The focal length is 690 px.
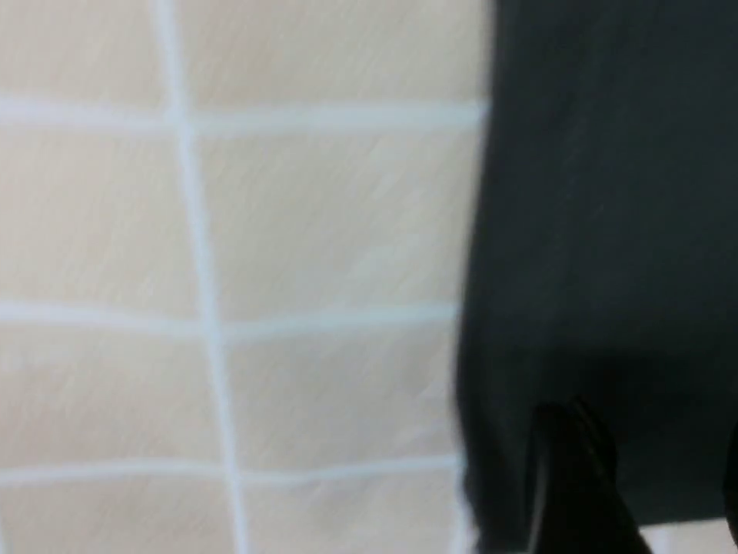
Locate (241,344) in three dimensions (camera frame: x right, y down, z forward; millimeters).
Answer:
(-23, 12, 127)

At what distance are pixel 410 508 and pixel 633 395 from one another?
2.14 inches

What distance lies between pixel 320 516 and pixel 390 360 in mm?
44

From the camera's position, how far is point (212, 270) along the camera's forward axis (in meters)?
0.12

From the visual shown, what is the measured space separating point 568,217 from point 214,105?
0.196ft

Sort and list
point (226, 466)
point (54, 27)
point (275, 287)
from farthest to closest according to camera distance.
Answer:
point (226, 466) > point (275, 287) > point (54, 27)

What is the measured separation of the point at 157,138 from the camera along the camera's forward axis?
0.11 m

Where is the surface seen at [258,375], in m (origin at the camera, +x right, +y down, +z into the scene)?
(-0.021, 0.019, 0.131)

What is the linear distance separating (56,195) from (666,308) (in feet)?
0.34

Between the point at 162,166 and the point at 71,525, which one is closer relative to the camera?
the point at 162,166

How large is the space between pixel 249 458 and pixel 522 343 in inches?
2.34

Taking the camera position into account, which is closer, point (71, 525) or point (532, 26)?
point (532, 26)

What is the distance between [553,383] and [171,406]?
2.88 inches

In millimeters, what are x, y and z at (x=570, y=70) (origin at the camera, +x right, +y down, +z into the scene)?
(30, -31, 104)

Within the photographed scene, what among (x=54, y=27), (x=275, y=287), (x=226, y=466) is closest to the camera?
(x=54, y=27)

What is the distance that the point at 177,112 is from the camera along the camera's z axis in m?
0.10

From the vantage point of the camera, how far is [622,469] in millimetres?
145

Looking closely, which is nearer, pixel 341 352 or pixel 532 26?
pixel 532 26

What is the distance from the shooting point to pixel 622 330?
0.417 ft

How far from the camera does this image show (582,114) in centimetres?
10.7

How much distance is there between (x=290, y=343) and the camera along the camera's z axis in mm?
127

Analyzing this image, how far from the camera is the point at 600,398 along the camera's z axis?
0.442ft

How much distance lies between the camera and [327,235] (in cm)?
11.7
